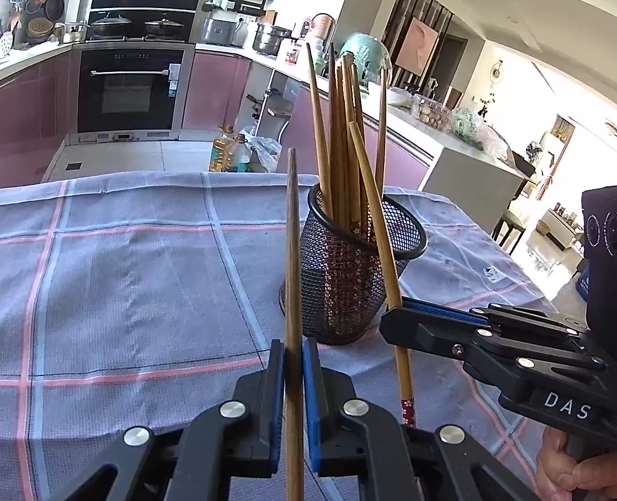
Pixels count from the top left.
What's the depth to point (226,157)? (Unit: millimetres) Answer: approx. 1761 millimetres
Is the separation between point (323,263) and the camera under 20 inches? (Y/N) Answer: Y
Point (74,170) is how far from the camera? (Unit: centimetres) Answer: approx. 150.9 centimetres
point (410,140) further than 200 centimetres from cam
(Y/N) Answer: N
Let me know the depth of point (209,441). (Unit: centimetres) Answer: approx. 6.2 centimetres
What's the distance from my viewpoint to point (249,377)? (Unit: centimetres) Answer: approx. 9.6 centimetres
